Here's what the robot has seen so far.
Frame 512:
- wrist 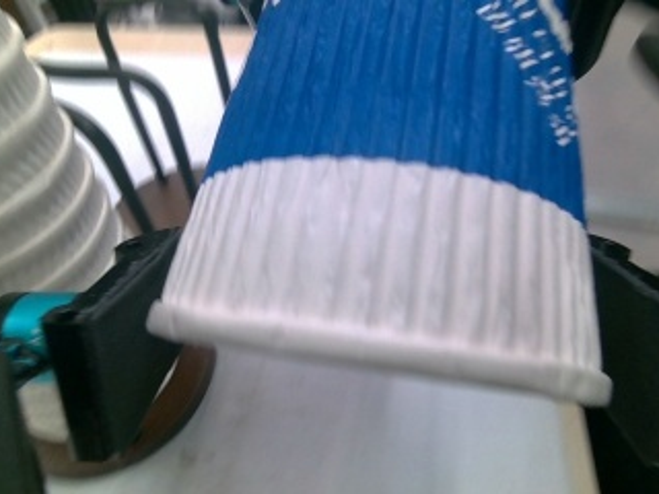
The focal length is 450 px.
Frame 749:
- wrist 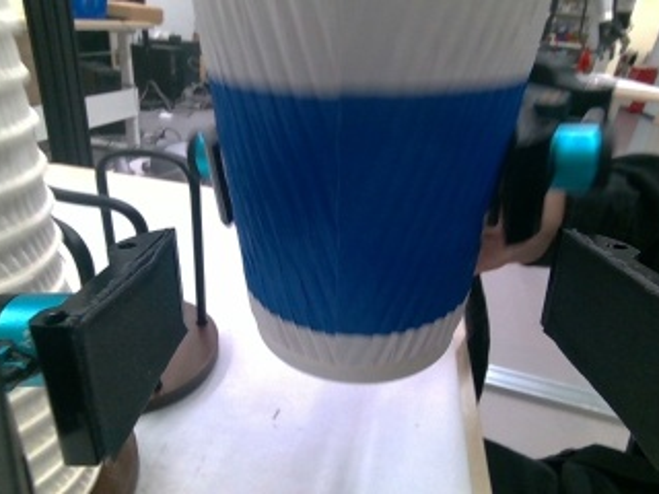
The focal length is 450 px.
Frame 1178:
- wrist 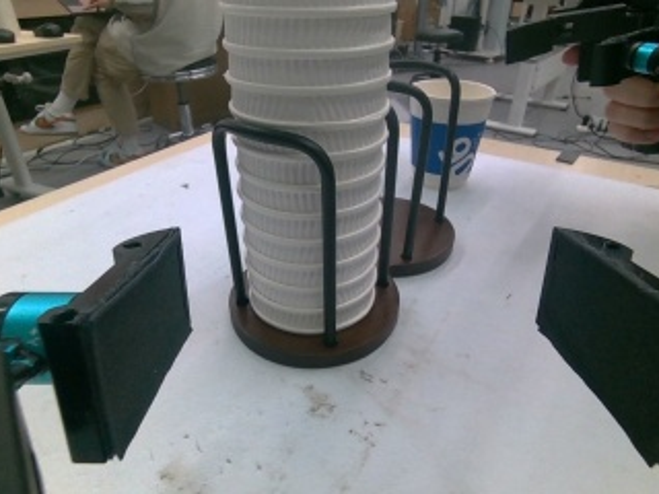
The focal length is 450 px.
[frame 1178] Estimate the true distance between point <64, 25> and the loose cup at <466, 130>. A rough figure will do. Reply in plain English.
I get 2.36 meters.
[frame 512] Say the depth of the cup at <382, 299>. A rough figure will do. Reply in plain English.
I'd say 0.06 meters.
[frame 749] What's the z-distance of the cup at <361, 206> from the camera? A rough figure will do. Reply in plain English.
About 0.09 meters from the camera.
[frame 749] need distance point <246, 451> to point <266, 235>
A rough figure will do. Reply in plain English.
roughly 0.18 meters
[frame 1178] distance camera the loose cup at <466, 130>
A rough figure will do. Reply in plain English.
Roughly 0.40 meters.
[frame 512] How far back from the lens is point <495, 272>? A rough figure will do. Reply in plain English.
Looks like 0.06 meters.
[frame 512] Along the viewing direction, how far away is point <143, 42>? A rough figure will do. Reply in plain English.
Roughly 0.51 meters.
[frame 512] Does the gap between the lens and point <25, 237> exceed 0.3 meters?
no
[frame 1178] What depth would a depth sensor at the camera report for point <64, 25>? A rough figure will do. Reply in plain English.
2.08 meters.
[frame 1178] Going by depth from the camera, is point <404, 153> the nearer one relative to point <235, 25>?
no
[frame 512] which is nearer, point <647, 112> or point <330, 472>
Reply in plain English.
Pretty sure it's point <330, 472>.
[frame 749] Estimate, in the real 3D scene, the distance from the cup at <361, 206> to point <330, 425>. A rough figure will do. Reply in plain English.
Estimated: 0.21 meters.
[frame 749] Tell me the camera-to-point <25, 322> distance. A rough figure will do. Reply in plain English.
Somewhere near 0.07 meters.
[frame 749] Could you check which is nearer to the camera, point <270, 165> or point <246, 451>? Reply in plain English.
Point <270, 165> is nearer.
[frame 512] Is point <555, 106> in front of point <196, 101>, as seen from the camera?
yes
